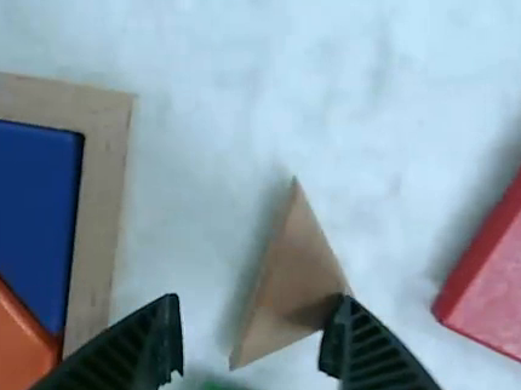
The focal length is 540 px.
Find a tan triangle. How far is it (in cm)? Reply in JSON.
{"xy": [293, 275], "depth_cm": 11.8}
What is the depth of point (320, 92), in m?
0.114
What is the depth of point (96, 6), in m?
0.114
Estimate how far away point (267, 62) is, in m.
0.114
